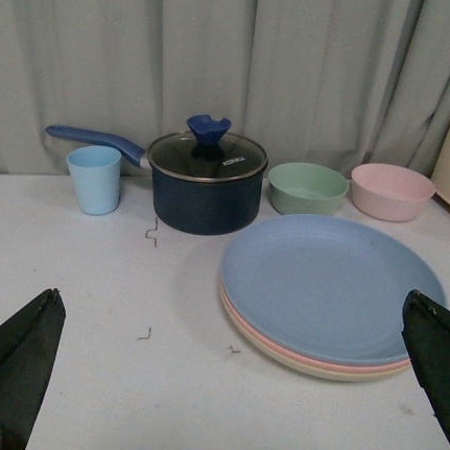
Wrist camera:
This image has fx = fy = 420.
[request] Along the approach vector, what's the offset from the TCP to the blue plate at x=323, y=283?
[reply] The blue plate at x=323, y=283: 0.289m.
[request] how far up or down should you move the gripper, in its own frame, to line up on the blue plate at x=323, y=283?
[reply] Go 0.245m down.
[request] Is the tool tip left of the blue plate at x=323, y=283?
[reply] Yep.
